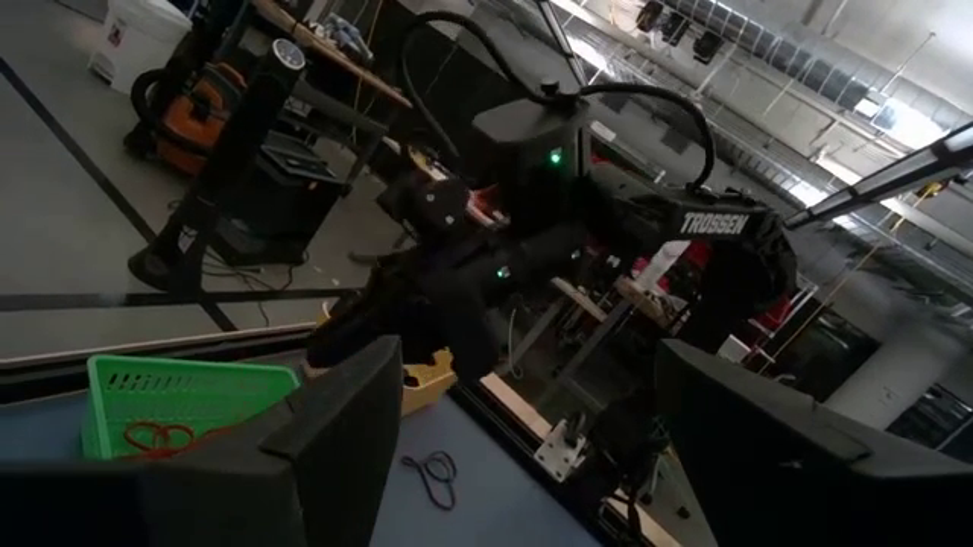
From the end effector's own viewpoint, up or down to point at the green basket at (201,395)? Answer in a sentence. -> To face the green basket head-on, the arm should shift in its camera frame down.
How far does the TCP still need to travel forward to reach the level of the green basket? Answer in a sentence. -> Looking down the gripper's axis, the fingertips are behind the green basket by 0.239 m.
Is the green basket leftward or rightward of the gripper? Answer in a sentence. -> In the photo, the green basket is found to the left of the gripper.
